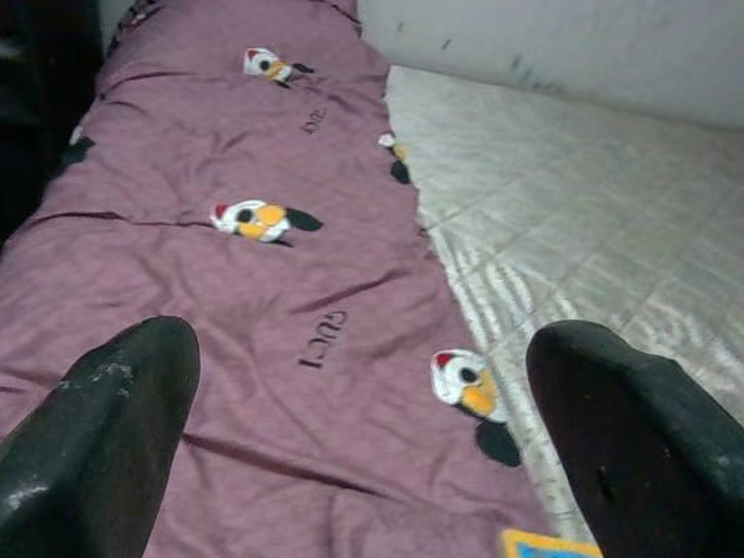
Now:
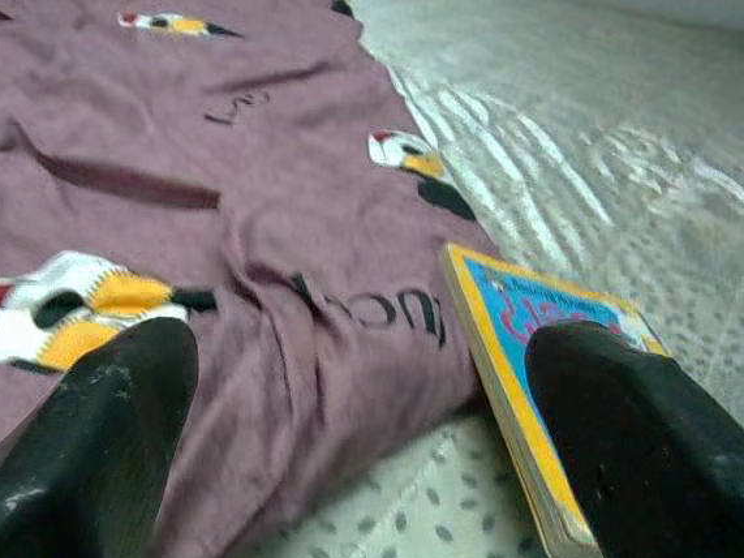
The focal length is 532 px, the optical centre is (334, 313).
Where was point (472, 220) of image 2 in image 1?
[519, 466]
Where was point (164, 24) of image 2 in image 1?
[250, 215]
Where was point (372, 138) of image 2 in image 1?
[434, 365]
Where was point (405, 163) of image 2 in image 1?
[464, 398]
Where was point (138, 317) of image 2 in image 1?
out of view
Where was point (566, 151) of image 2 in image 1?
hidden
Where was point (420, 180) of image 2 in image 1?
[476, 421]
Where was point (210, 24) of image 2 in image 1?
[288, 209]
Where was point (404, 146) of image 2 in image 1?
[462, 371]
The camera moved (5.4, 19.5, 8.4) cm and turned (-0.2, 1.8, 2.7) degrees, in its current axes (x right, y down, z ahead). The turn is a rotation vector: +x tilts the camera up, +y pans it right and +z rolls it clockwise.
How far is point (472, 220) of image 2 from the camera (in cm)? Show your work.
Same point in image 1: (519, 466)
Lens distortion: small
Corrected for the turn = (519, 466) rotated by (0.2, -1.8, -2.7) degrees = (507, 454)
Disparity in y = 454 - 220 = 234 px
Pixels from centre = 454 - 313 = 141 px
Depth = (focal length * move down - pixels from centre * move ahead) / disparity = (532 * 19.5 - 141 * 8.4) / 234 = (10374 - 1184.4) / 234 = 9189.6 / 234 = 39.3 cm
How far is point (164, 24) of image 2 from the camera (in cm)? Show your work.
Same point in image 1: (250, 215)
Lens distortion: small
Corrected for the turn = (250, 215) rotated by (0.2, -1.8, -2.7) degrees = (228, 217)
Disparity in y = 217 - 24 = 193 px
Pixels from centre = 217 - 313 = -96 px
Depth = (focal length * move down - pixels from centre * move ahead) / disparity = (532 * 19.5 - (-96) * 8.4) / 193 = (10374 - (-806.4)) / 193 = 11180.4 / 193 = 57.9 cm
